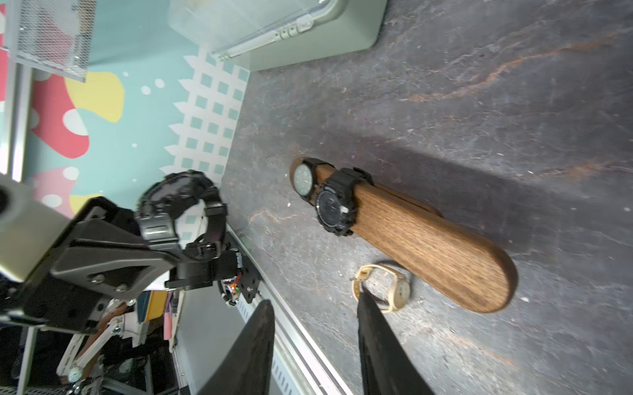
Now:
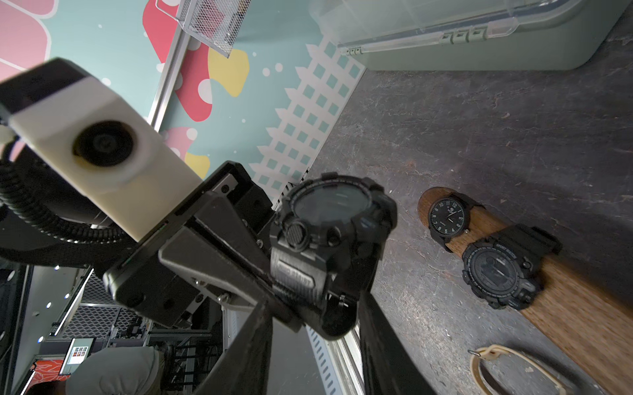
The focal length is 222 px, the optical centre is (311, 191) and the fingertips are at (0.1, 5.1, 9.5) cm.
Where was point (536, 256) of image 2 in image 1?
[346, 186]
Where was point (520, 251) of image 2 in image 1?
[338, 186]
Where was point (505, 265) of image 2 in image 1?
[334, 201]
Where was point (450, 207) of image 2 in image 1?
[304, 171]
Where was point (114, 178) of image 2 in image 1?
out of view
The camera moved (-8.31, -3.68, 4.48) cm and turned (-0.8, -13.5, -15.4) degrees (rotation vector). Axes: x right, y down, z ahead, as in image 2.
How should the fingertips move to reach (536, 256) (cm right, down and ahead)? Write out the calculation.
In image 1: (346, 186)
Lens distortion: small
Corrected for the turn = (346, 186) rotated by (0.8, 13.5, 15.4) degrees = (403, 200)
Shift in x = 403 - 536 = -133 px
Pixels from centre = 403 - 311 = 92 px
Depth = (focal length * move right - pixels from centre * move ahead) / shift = (222 * (-8.31) - 92 * 4.48) / (-133) = (-1844.82 - 412.16) / (-133) = -2256.98 / (-133) = 17.0 cm
Right of the camera ~ 17.3 cm
Down from the camera ~ 4.7 cm
From the fingertips = (right, down, depth) - fingertips = (17.3, 4.7, 17.0) - (0.1, 5.1, 9.5) = (17.2, -0.4, 7.5) cm
Between the fingers? no
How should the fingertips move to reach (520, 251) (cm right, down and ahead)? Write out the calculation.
In image 1: (338, 186)
Lens distortion: small
Corrected for the turn = (338, 186) rotated by (0.8, 13.5, 15.4) degrees = (394, 198)
Shift in x = 394 - 520 = -126 px
Pixels from centre = 394 - 311 = 83 px
Depth = (focal length * move right - pixels from centre * move ahead) / shift = (222 * (-8.31) - 83 * 4.48) / (-126) = (-1844.82 - 371.84) / (-126) = -2216.66 / (-126) = 17.6 cm
Right of the camera ~ 16.7 cm
Down from the camera ~ 4.4 cm
From the fingertips = (right, down, depth) - fingertips = (16.7, 4.4, 17.6) - (0.1, 5.1, 9.5) = (16.6, -0.7, 8.1) cm
Between the fingers? no
